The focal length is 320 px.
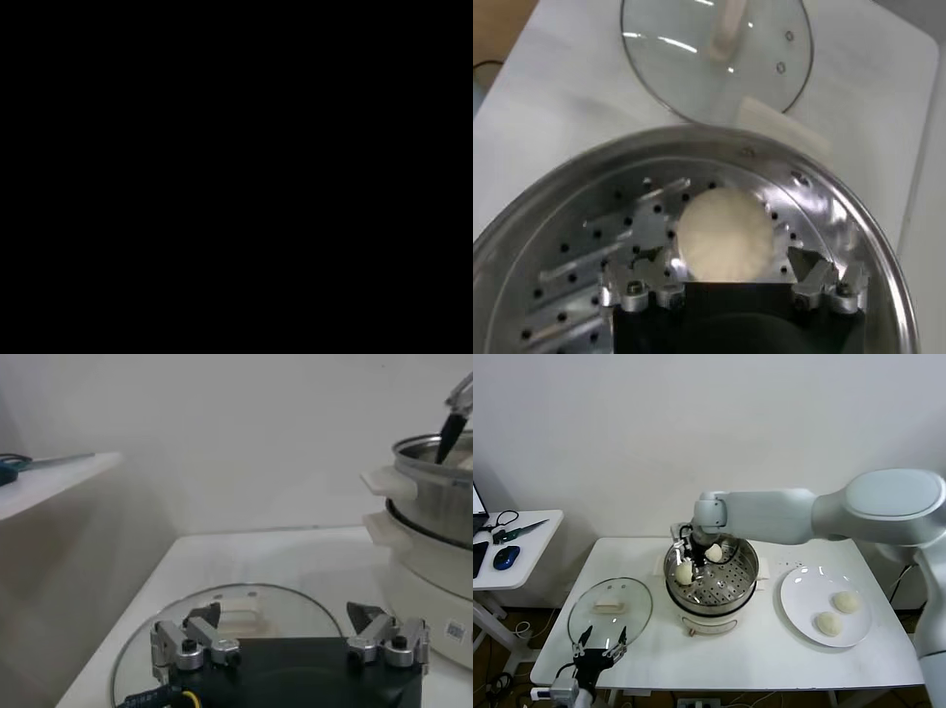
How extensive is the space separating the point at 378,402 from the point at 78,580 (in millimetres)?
823

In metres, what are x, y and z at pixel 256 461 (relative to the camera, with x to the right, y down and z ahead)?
(0.044, -0.147, 0.667)

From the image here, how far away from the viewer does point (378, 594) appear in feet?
1.52

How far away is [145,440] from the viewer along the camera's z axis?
679mm

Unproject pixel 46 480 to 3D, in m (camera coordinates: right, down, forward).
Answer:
(-0.252, -0.067, 0.445)

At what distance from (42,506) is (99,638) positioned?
40.2 cm

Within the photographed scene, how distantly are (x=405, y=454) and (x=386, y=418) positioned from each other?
0.786ft

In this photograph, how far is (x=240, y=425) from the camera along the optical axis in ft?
2.10

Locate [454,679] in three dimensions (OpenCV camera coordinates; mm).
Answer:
(231, 158, 310)

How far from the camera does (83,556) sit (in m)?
0.82

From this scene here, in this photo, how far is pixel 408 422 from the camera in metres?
0.59

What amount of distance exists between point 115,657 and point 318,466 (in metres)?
0.50

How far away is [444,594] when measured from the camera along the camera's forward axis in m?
0.31

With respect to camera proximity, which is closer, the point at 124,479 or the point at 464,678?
the point at 464,678

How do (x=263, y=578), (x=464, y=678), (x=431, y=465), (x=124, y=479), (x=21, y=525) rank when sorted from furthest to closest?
(x=21, y=525), (x=124, y=479), (x=263, y=578), (x=464, y=678), (x=431, y=465)

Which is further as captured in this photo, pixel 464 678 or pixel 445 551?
pixel 464 678

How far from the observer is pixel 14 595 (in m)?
0.91

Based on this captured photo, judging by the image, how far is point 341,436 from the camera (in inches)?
24.51

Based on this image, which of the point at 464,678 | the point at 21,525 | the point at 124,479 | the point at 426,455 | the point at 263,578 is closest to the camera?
the point at 464,678

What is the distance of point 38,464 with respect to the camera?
22.99 inches

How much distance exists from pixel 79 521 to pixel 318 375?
0.62 meters

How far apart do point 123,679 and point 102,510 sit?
47.4cm

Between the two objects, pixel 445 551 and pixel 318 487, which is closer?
pixel 445 551
